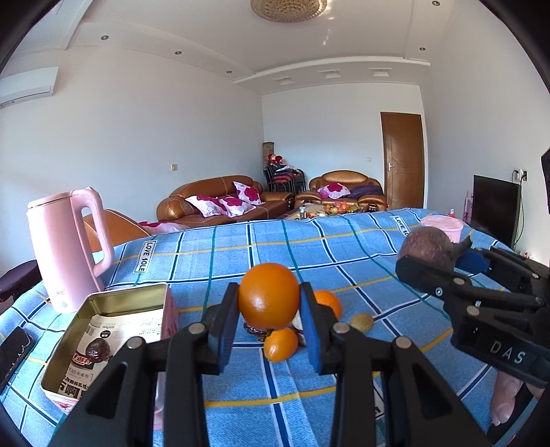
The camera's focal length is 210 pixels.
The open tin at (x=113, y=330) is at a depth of 0.22 metres.
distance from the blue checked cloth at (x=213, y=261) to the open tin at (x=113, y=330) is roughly 0.23 metres
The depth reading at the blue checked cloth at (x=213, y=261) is 0.39 metres.
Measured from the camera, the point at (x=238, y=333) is 0.23 metres away.
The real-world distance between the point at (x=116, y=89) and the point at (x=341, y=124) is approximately 3.92 metres.
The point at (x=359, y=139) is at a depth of 3.59 metres.
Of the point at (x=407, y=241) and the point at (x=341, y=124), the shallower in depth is the point at (x=407, y=241).
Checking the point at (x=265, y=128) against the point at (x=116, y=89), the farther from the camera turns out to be the point at (x=265, y=128).
